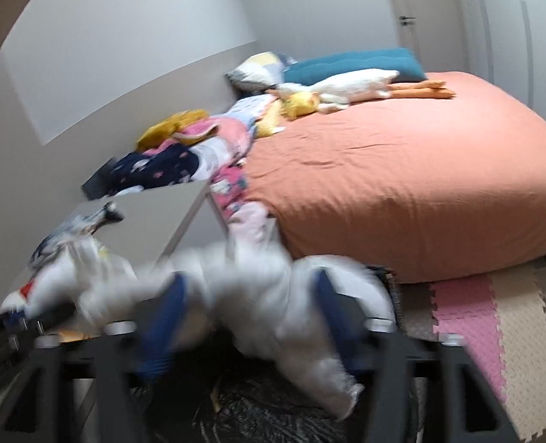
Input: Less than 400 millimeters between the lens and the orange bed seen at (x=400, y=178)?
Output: No.
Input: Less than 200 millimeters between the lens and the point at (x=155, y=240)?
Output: No.
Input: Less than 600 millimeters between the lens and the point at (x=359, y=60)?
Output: No.
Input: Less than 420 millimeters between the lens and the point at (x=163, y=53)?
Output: No.
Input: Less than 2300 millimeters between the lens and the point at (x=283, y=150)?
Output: Yes.
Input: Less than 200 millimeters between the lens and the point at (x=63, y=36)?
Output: No.
